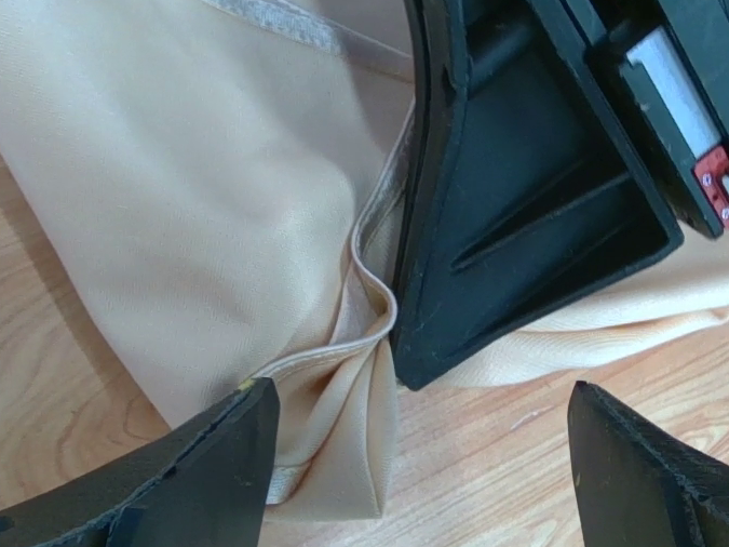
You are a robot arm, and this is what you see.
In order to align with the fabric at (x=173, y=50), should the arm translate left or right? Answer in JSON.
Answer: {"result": "left"}
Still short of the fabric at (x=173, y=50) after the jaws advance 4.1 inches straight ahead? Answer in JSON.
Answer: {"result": false}
